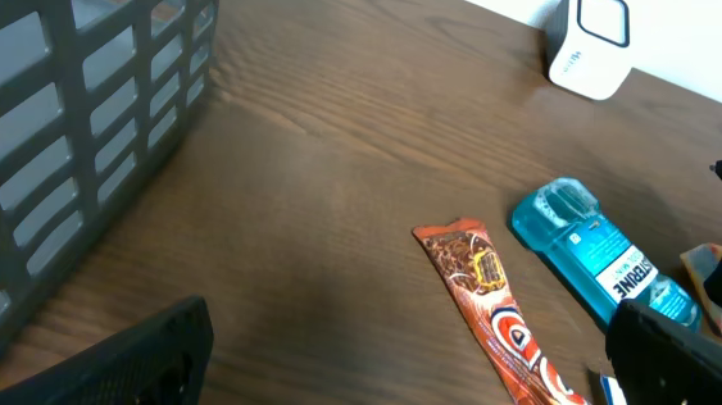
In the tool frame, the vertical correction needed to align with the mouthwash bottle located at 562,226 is 88 mm down.
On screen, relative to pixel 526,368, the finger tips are higher.
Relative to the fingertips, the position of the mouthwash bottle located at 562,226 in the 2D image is higher.
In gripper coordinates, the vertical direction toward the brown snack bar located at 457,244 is down.
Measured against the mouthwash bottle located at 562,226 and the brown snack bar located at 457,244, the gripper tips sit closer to the brown snack bar.
